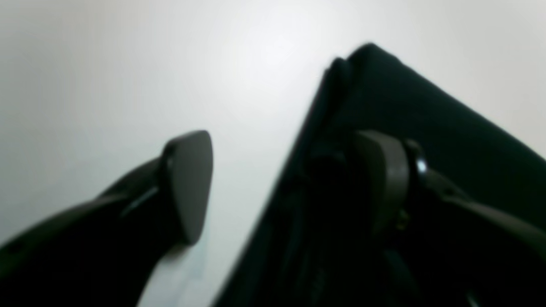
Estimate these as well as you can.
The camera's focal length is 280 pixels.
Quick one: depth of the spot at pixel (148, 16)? About 13.1 cm.
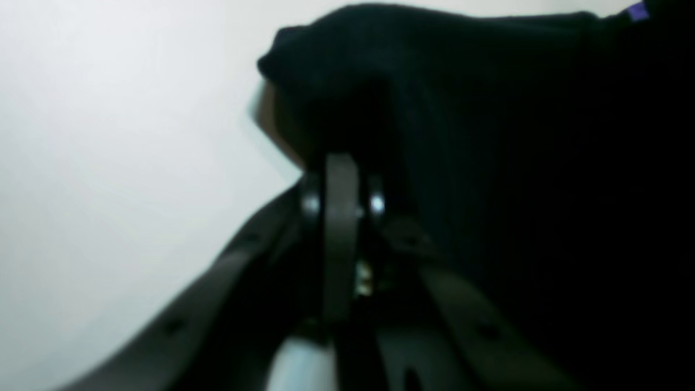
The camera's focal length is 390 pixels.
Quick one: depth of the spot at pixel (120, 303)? About 8.5 cm.
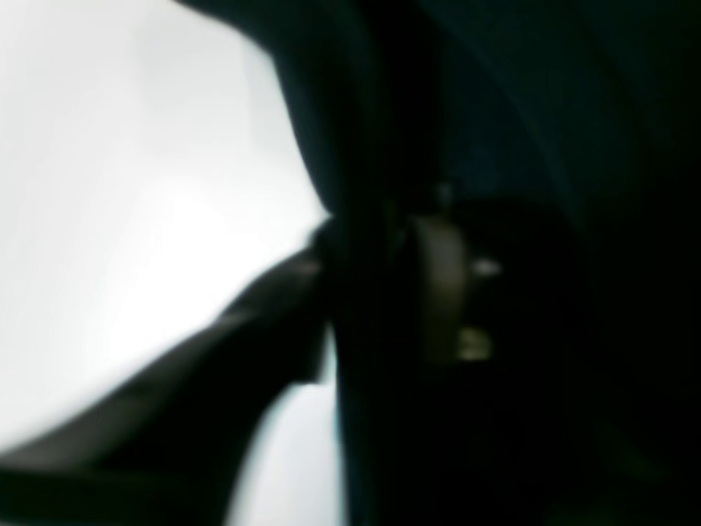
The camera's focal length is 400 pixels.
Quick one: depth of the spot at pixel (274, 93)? About 12.2 cm.
